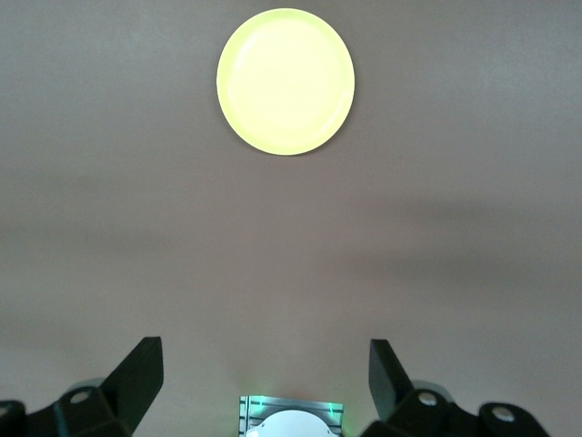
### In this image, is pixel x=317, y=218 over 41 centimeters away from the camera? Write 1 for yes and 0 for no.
1

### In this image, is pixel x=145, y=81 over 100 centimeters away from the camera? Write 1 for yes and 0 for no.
0

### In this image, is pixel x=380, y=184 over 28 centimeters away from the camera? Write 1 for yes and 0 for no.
1

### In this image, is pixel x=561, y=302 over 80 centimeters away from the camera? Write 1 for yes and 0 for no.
0

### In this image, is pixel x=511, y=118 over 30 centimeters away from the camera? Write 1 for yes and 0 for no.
1

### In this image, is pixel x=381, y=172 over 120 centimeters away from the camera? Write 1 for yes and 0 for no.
0

